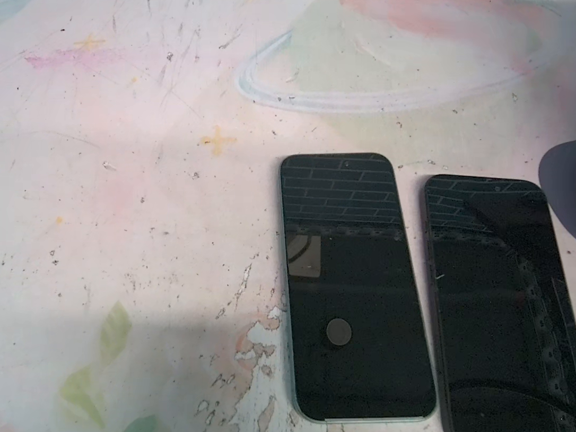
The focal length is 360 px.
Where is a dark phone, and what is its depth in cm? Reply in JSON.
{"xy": [515, 389], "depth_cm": 18.1}
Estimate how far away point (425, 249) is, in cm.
21.7
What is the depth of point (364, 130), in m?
0.250
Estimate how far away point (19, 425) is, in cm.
18.2
